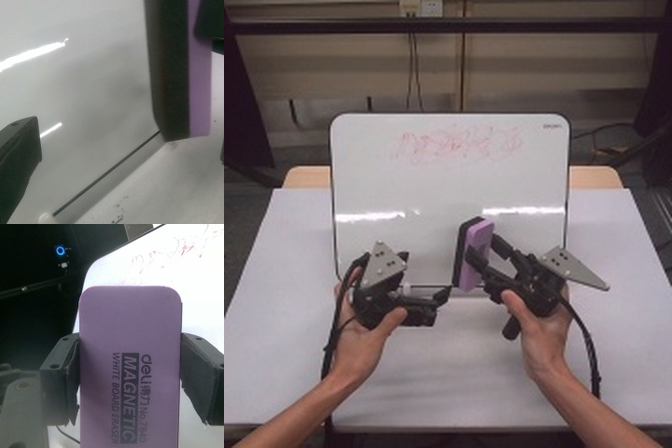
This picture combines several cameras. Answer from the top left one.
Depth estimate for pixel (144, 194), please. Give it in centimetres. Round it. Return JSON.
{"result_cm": 21}
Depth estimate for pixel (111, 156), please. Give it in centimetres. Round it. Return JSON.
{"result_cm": 20}
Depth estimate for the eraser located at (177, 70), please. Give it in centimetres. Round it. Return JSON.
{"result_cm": 11}
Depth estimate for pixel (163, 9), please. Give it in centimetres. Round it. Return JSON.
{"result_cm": 10}
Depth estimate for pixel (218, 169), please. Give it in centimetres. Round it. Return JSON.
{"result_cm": 24}
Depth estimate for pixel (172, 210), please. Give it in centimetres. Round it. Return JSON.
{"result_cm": 20}
